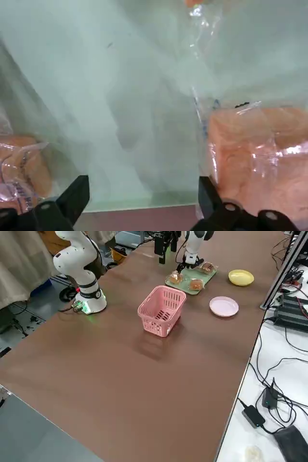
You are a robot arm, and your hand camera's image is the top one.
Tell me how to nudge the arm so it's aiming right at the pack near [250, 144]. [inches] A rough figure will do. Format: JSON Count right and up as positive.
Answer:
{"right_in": 3, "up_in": 1}
